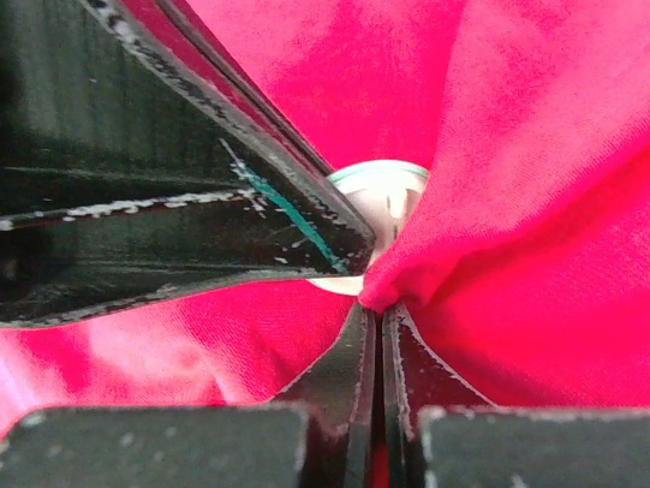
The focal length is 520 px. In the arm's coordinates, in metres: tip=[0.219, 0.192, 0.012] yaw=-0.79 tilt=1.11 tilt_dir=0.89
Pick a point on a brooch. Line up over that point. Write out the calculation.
Brooch: pixel (379, 186)
Spot straight below the gripper: (381, 311)
Gap right in the image ~ 0.008 m
Gap up in the image ~ 0.026 m
Image right, in the arm's axes = (cos(yaw), sin(yaw)) = (cos(-0.79), sin(-0.79)) = (0.704, -0.710)
Image up, in the arm's axes = (-sin(yaw), cos(yaw)) = (0.710, 0.704)
Move = gap right * image right + gap up * image up = 0.008 * (0.704, -0.710) + 0.026 * (0.710, 0.704) = (0.024, 0.013) m
Target = tip + move = (0.219, 0.192) + (0.024, 0.013) = (0.243, 0.205) m
Length of the move = sqrt(0.024**2 + 0.013**2) = 0.027 m
Lined up before moving (within 0.02 m)? 0.027 >= 0.02, so no
